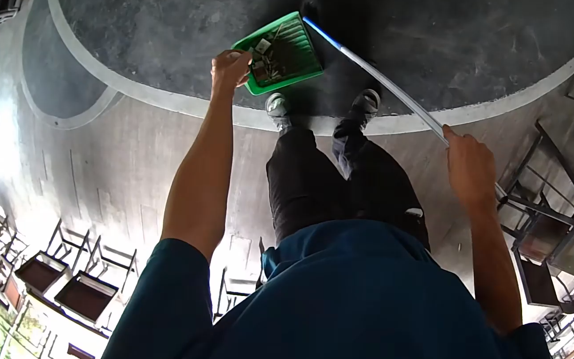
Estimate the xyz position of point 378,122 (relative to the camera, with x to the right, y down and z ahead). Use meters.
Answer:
(0.400, -0.264, 1.166)

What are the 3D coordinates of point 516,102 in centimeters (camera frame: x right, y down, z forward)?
(118.0, -47.1, 103.8)

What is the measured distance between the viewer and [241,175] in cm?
176.3

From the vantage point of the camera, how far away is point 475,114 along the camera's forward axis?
1.080m

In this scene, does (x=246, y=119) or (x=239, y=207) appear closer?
(x=246, y=119)

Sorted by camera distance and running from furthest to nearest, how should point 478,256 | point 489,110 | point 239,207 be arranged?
point 239,207, point 489,110, point 478,256

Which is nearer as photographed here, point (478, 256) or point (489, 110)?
point (478, 256)

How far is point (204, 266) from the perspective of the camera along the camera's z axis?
9.41 inches

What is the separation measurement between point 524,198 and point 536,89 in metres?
0.843

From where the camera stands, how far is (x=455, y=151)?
350mm

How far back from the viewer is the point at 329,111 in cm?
119.6

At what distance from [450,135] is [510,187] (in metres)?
1.786

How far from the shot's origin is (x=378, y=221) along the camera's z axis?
0.442m

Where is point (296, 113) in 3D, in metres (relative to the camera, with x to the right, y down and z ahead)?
(0.038, -0.298, 1.223)

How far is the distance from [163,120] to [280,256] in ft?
5.031

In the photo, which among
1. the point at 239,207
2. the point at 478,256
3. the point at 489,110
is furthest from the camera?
the point at 239,207

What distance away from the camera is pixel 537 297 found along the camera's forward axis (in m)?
1.289

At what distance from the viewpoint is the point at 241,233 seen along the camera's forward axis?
79.20 inches

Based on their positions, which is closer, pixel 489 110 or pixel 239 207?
pixel 489 110

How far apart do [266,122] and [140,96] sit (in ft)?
2.251

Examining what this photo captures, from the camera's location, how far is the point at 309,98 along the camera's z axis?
1194 mm

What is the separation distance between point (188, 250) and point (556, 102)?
2393mm

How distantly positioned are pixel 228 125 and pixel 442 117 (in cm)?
110.5
